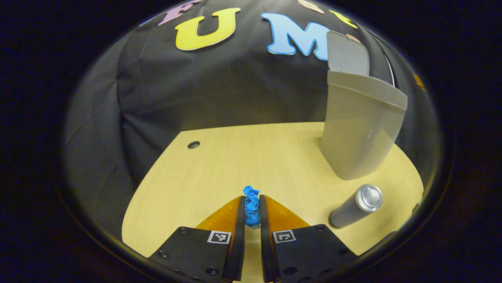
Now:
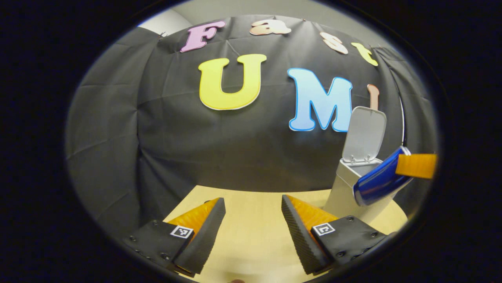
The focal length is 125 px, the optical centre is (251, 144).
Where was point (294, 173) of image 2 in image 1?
[282, 100]
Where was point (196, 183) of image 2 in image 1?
[178, 129]
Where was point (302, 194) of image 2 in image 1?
[295, 125]
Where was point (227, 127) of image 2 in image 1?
[204, 61]
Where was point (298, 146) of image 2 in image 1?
[281, 70]
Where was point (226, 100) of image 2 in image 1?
[202, 40]
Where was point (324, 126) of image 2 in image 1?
[305, 52]
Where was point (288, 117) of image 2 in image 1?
[266, 43]
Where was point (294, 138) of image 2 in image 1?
[276, 62]
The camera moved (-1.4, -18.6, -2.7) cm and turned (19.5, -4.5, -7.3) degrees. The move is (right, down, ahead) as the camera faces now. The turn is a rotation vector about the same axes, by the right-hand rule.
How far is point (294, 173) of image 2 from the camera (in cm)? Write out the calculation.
Match in image 1: (282, 100)
Lens distortion: too large to triangulate
Estimated depth ≈ 59.5 cm
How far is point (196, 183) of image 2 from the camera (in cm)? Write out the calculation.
Match in image 1: (178, 129)
Lens distortion: too large to triangulate
Estimated depth ≈ 64.2 cm
